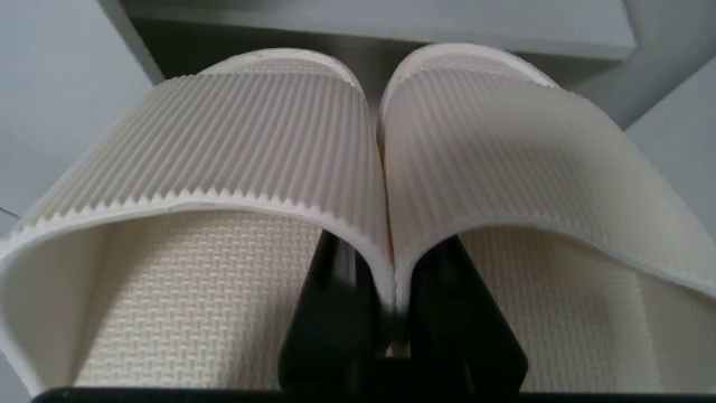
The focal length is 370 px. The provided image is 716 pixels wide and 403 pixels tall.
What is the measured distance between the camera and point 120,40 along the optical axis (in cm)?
14.2

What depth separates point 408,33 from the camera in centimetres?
20.4

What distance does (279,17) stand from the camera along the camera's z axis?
21.3 cm

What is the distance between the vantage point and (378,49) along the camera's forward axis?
0.205m

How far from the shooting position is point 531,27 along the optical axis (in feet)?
0.677

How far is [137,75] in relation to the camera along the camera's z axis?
0.161 metres

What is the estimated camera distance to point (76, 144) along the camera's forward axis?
21.9 centimetres

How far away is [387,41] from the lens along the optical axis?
202 millimetres

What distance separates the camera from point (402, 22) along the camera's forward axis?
8.15 inches
